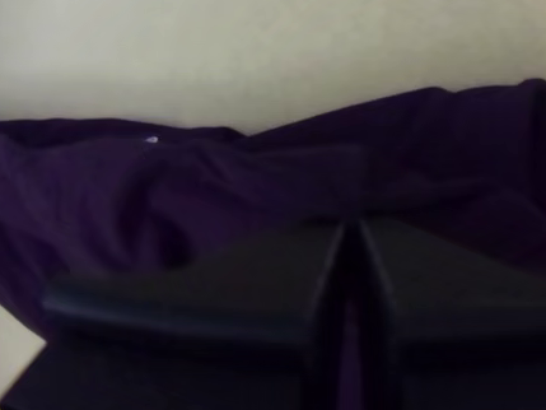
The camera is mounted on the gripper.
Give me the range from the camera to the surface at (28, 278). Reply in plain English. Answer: The surface at (28, 278) appears at a camera distance of 27.8 cm.
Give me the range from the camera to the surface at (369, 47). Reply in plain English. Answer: The surface at (369, 47) appears at a camera distance of 20.1 cm.
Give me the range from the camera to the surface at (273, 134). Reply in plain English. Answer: The surface at (273, 134) appears at a camera distance of 20.3 cm.
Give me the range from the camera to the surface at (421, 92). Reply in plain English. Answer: The surface at (421, 92) appears at a camera distance of 16.8 cm.
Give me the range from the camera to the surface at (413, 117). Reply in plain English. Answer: The surface at (413, 117) appears at a camera distance of 16.8 cm.
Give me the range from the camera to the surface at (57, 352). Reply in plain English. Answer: The surface at (57, 352) appears at a camera distance of 4.4 cm.
